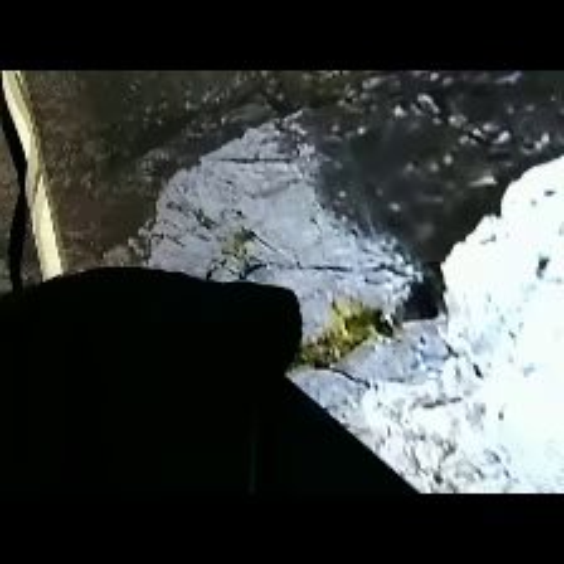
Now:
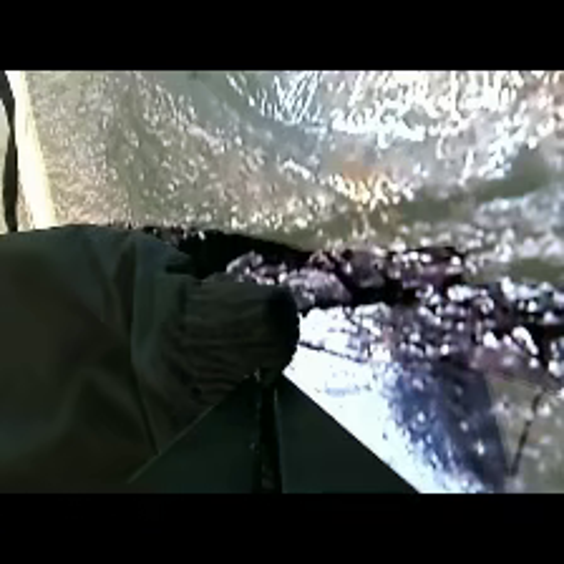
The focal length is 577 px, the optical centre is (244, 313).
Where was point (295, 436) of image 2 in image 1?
on the gripper
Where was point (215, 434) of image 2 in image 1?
on the gripper
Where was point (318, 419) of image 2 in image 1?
on the gripper
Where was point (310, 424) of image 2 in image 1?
on the gripper
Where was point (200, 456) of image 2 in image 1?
on the gripper
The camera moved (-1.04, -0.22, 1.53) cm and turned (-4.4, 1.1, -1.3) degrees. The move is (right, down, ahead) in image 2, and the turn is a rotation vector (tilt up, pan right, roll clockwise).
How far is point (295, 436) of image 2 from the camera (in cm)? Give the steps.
Match in image 1: it moves with the camera, so can't triangulate
Estimated depth: about 12.3 cm
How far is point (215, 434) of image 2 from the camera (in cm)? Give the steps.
Match in image 1: it moves with the camera, so can't triangulate
Estimated depth: about 12.2 cm
